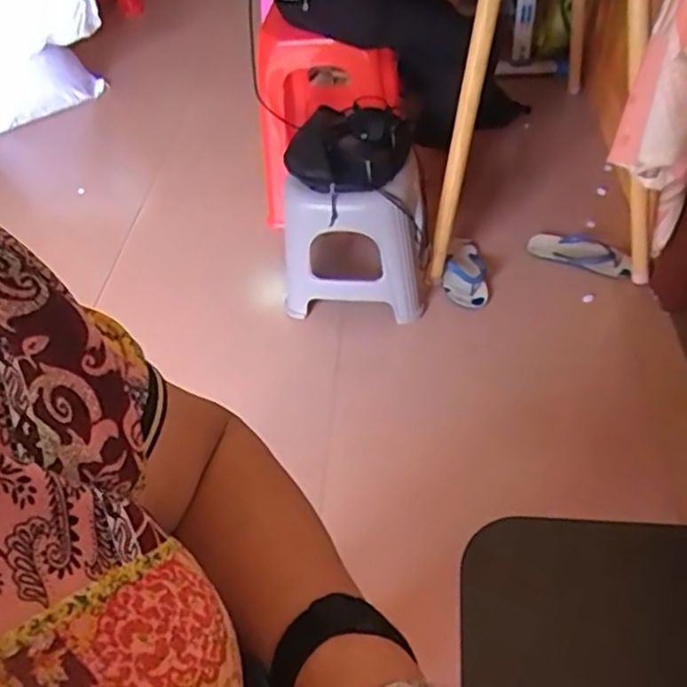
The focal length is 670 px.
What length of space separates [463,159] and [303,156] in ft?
1.133

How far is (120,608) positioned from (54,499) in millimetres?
42

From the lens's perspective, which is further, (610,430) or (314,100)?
(314,100)

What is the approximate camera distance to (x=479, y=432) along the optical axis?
1.467 meters

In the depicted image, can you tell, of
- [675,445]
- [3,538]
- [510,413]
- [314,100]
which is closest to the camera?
[3,538]

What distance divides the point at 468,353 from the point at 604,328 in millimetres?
299

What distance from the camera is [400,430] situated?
1482 mm

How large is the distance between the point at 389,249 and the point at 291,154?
0.265m

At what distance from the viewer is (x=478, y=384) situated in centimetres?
146.4

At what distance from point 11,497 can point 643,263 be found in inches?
59.68

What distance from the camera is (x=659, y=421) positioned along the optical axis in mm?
1330

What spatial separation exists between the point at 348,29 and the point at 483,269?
1.941 feet

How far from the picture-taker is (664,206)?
1.268m

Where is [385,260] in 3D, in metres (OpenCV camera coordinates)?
(0.086, -0.169, 1.364)

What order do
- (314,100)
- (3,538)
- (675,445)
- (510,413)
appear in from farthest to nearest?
(314,100), (510,413), (675,445), (3,538)

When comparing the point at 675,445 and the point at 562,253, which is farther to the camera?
the point at 562,253

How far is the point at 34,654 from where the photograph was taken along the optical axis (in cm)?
19.3

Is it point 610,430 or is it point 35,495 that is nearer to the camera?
point 35,495

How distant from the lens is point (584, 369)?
4.682 ft

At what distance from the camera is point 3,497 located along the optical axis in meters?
0.200

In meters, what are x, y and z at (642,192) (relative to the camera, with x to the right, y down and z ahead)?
(0.598, -0.303, 1.339)

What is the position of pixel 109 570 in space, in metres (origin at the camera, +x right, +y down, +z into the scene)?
(-0.079, 0.076, 0.225)

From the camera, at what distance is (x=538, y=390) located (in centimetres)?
144.9
